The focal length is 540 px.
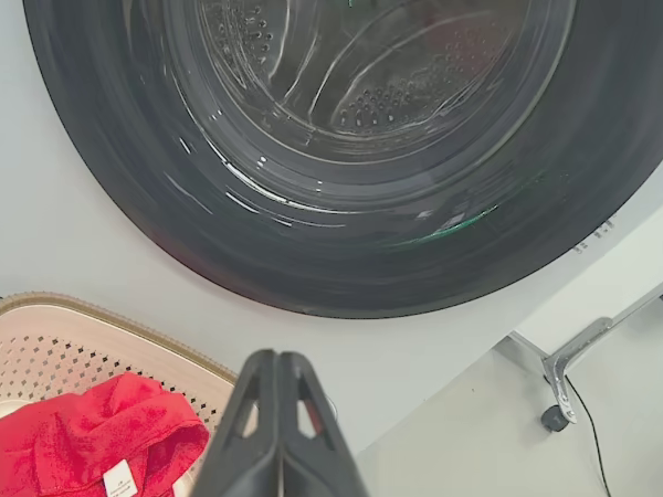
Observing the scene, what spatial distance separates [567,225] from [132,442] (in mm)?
339

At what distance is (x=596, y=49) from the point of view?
0.342m

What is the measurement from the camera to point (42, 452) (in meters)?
0.369

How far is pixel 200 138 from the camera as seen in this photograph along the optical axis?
1.318 ft

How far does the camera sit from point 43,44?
346mm

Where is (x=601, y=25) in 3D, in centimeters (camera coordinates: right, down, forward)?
(15.9, -13.2, 33.8)

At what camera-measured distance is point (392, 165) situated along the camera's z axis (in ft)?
1.350

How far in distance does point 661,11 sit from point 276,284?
11.69 inches

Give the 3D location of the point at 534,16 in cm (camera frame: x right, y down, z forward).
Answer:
(12.9, -14.9, 36.3)

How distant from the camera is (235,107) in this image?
1.338 ft

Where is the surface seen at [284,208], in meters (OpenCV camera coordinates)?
(-0.036, -0.031, 0.417)

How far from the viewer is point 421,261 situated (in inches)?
15.96

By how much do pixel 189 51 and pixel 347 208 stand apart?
0.163 metres

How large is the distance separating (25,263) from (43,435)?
16.4cm

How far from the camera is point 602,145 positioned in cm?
35.2

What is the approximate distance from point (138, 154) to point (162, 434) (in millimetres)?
210

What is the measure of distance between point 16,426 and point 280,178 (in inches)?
10.82

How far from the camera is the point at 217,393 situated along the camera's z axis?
466 millimetres
